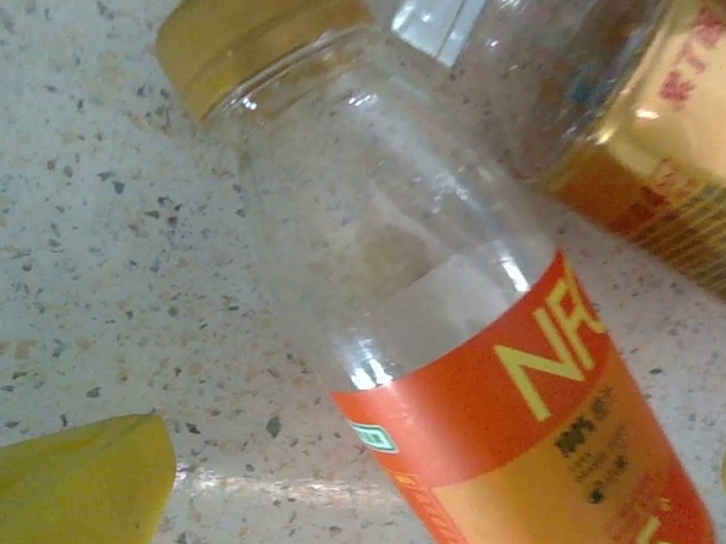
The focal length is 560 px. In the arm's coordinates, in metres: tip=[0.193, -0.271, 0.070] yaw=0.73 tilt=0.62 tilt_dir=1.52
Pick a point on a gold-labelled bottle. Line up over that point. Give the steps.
Gold-labelled bottle: pixel (713, 170)
Where the gripper would land: (430, 434)
Error right in the picture ~ 0.054 m
Error up in the picture ~ 0.047 m
Picture right, in the arm's axes = (cos(yaw), sin(yaw)) = (cos(0.73), sin(0.73)) = (0.745, 0.667)
Picture up, in the arm's axes = (-sin(yaw), cos(yaw)) = (-0.667, 0.745)
Move = error right * picture right + error up * picture up = 0.054 * (0.745, 0.667) + 0.047 * (-0.667, 0.745) = (0.009, 0.071) m
New position = tip + move = (0.193, -0.271) + (0.009, 0.071) = (0.202, -0.200) m
Distance to move = sqrt(0.009**2 + 0.071**2) = 0.072 m
Already lined up (within 0.02 m)? 0.072 >= 0.02, so no
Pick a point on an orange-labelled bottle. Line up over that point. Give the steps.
Orange-labelled bottle: pixel (482, 385)
Where the gripper would land: (430, 434)
Error right in the picture ~ 0.008 m
Error up in the picture ~ 0.009 m
Picture right, in the arm's axes = (cos(yaw), sin(yaw)) = (cos(0.73), sin(0.73)) = (0.745, 0.667)
Picture up, in the arm's axes = (-sin(yaw), cos(yaw)) = (-0.667, 0.745)
Move = error right * picture right + error up * picture up = 0.008 * (0.745, 0.667) + 0.009 * (-0.667, 0.745) = (0.000, 0.012) m
New position = tip + move = (0.193, -0.271) + (0.000, 0.012) = (0.193, -0.259) m
Distance to move = sqrt(0.000**2 + 0.012**2) = 0.012 m
Already lined up (within 0.02 m)? 0.012 < 0.02, so yes
